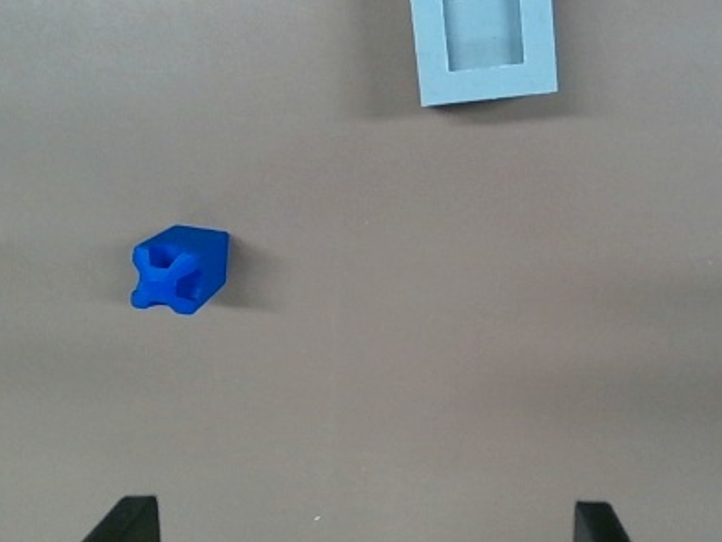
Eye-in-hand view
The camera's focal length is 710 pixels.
true distance the spot at pixel 236,135 to the spot at pixel 357,379 = 8.7 inches.
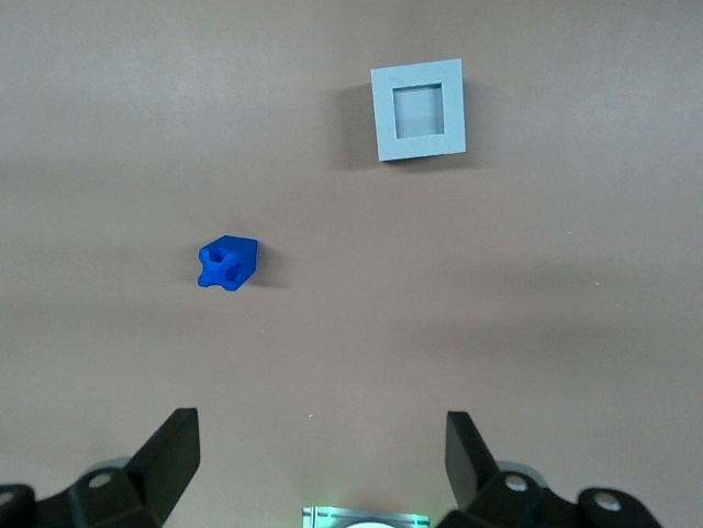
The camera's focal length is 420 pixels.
true distance the spot at pixel 679,166 to the spot at pixel 653,112 = 2.9 inches.
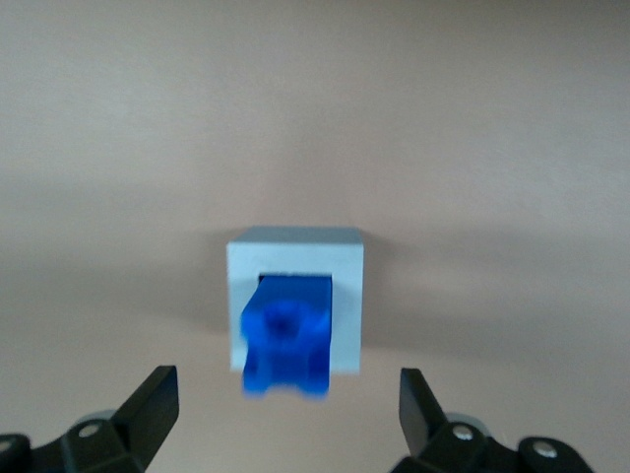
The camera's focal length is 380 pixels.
true distance the spot at pixel 585,298 to the spot at pixel 598,163 = 4.7 inches.
